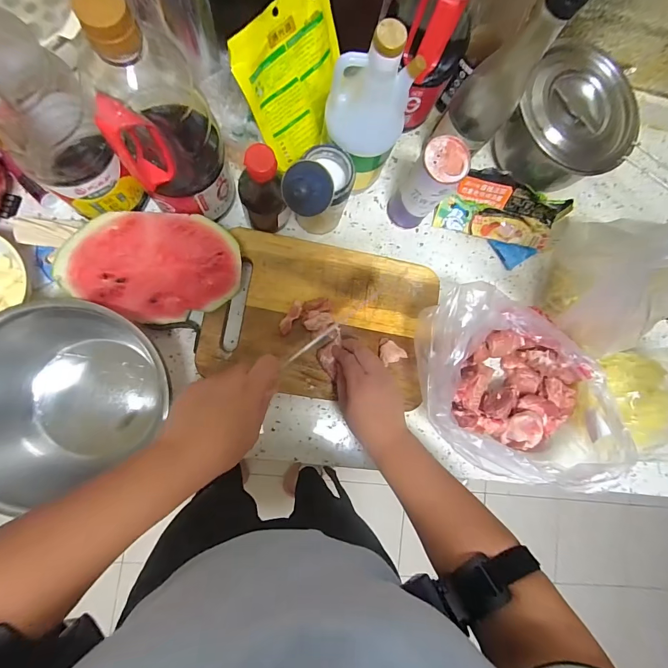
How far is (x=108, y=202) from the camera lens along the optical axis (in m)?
0.407

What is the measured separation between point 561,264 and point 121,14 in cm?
55.3

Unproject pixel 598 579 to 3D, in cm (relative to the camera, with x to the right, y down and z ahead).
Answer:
(119.1, 110.9, 161.9)

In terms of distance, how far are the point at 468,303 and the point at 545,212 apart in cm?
26.5

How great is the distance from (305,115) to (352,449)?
43.2cm

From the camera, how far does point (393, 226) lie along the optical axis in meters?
0.520

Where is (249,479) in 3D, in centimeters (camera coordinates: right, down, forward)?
(-28.4, 48.8, 120.3)

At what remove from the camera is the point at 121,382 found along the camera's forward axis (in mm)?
450

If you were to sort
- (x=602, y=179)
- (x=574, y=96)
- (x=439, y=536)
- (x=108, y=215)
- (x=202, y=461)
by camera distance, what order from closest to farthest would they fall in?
(x=202, y=461)
(x=439, y=536)
(x=108, y=215)
(x=574, y=96)
(x=602, y=179)

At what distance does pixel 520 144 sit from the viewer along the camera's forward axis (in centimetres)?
50.6

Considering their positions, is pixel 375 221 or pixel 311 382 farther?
pixel 375 221

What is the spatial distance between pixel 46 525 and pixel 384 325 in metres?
0.384

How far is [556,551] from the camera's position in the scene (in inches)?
64.55

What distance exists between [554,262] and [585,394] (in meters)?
0.192

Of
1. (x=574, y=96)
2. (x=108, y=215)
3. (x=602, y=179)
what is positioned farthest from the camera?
(x=602, y=179)

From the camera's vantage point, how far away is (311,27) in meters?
0.387

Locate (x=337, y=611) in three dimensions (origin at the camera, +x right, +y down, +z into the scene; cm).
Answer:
(0.2, 17.3, 22.4)

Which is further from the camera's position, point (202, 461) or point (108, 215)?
point (108, 215)

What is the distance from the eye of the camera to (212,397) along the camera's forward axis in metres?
0.305

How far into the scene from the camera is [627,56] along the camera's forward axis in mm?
499

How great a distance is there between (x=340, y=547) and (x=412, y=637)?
0.127 meters

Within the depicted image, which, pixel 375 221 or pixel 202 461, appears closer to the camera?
pixel 202 461

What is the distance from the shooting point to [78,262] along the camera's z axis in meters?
0.355
